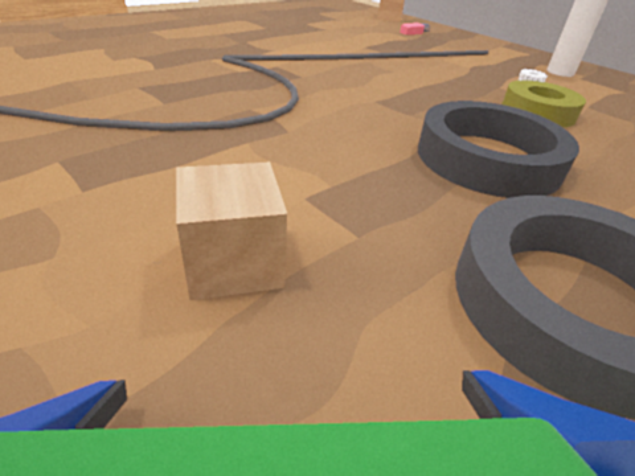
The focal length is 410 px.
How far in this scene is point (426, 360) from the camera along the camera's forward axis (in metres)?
0.160

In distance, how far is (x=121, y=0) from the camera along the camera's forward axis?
7.729ft

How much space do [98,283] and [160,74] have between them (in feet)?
0.893

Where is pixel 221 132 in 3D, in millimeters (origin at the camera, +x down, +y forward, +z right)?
(-76, 300, -69)

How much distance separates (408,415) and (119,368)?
0.103 meters

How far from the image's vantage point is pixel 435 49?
53.5 cm

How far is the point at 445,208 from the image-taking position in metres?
0.245

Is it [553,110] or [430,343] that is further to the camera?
[553,110]

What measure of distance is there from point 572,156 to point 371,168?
4.91 inches

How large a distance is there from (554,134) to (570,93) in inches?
5.00

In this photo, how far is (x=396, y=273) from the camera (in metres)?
0.198

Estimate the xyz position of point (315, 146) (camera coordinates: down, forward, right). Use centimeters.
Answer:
(-6.5, 29.5, -0.1)

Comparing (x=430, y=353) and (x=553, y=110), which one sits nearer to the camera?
(x=430, y=353)

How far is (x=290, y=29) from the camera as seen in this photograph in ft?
1.828

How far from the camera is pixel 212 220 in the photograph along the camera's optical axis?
0.153 meters

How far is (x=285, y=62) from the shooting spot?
0.442 m
